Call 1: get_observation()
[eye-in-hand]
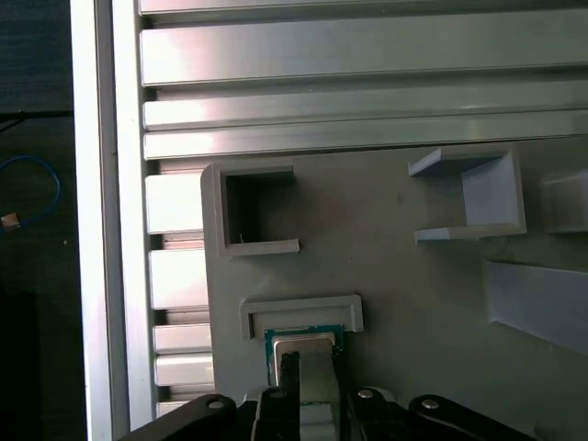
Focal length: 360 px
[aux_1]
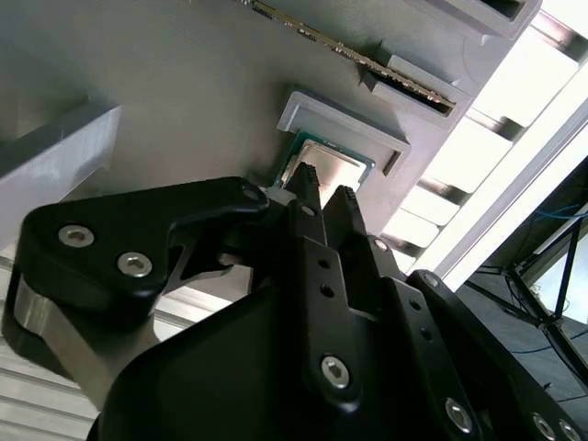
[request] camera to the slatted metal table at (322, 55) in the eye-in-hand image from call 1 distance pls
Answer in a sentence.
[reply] The camera depth at the slatted metal table at (322, 55) in the eye-in-hand image from call 1 is 7.7 inches.
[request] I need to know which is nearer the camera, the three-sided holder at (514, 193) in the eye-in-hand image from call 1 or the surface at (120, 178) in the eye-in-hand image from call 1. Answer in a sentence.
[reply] Between the three-sided holder at (514, 193) in the eye-in-hand image from call 1 and the surface at (120, 178) in the eye-in-hand image from call 1, the lens is nearest to the three-sided holder at (514, 193) in the eye-in-hand image from call 1.
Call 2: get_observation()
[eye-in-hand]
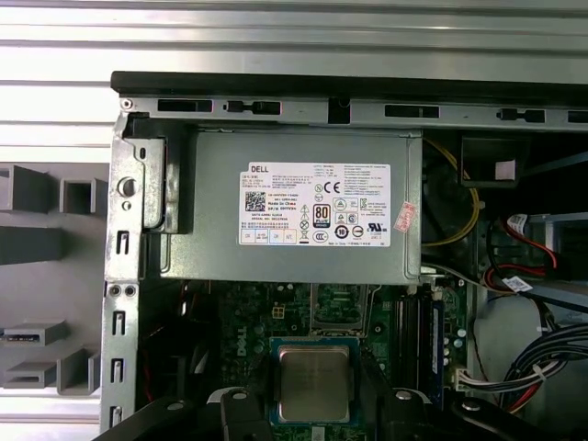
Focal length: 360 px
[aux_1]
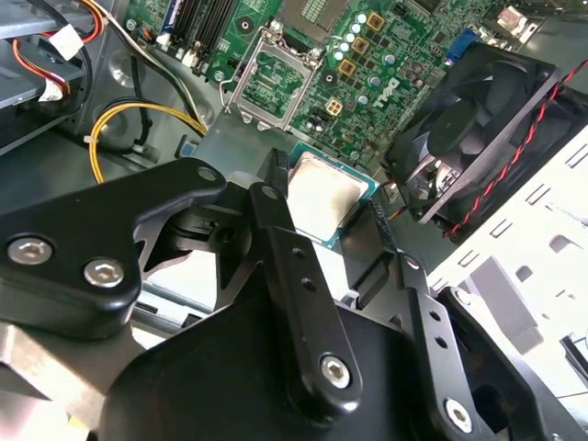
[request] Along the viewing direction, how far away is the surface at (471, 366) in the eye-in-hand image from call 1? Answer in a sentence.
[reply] The z-distance from the camera to the surface at (471, 366) in the eye-in-hand image from call 1 is 7.3 inches.
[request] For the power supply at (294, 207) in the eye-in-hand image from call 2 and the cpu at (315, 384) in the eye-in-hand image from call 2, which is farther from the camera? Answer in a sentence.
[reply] Comparing the power supply at (294, 207) in the eye-in-hand image from call 2 with the cpu at (315, 384) in the eye-in-hand image from call 2, the object at greater depth is the power supply.
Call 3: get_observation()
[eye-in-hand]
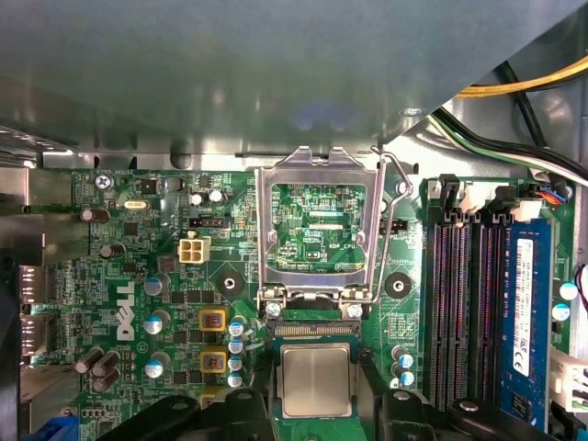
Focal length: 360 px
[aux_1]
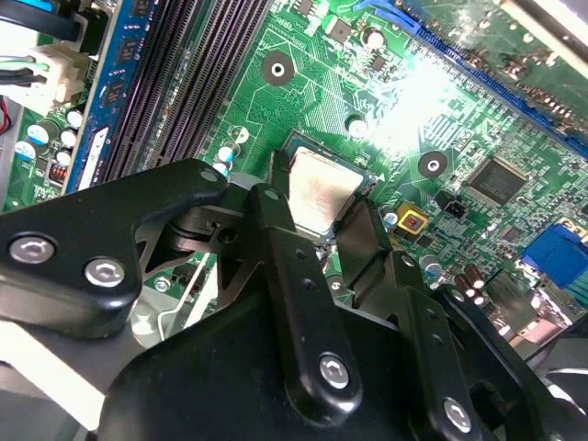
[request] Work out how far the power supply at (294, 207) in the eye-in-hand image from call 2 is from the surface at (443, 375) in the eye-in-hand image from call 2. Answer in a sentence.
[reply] The straight-line distance between the power supply at (294, 207) in the eye-in-hand image from call 2 and the surface at (443, 375) in the eye-in-hand image from call 2 is 8.1 inches.
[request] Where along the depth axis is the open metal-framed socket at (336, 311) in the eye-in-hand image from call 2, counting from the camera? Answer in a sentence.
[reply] The depth of the open metal-framed socket at (336, 311) in the eye-in-hand image from call 2 is 12.8 inches.
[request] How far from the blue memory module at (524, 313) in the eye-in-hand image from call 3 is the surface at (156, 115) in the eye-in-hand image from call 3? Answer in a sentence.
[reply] Taking depth into account, the surface at (156, 115) in the eye-in-hand image from call 3 and the blue memory module at (524, 313) in the eye-in-hand image from call 3 are 6.0 inches apart.
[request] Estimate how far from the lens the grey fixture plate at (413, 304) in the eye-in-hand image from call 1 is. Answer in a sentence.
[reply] By my estimate, the grey fixture plate at (413, 304) in the eye-in-hand image from call 1 is 7.3 inches from the camera.
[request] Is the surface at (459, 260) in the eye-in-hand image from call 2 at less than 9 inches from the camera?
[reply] no
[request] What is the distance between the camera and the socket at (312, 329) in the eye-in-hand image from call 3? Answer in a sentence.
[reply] The distance from the camera to the socket at (312, 329) in the eye-in-hand image from call 3 is 6.2 inches.
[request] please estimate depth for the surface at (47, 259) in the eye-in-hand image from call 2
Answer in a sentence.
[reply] In camera coordinates, the surface at (47, 259) in the eye-in-hand image from call 2 has a depth of 12.6 inches.
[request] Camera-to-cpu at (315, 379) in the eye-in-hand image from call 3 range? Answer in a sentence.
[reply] The cpu at (315, 379) in the eye-in-hand image from call 3 appears at a camera distance of 6.1 inches.
